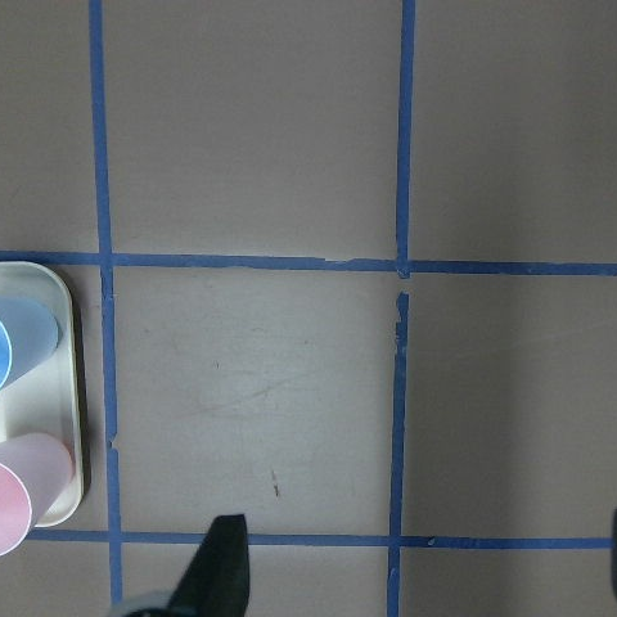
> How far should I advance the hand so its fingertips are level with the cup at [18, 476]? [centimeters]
Approx. 24.7 cm.
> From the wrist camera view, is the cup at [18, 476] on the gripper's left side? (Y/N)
Y
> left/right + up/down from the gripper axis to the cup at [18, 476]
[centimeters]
Left: 26.8 cm / down: 8.7 cm.
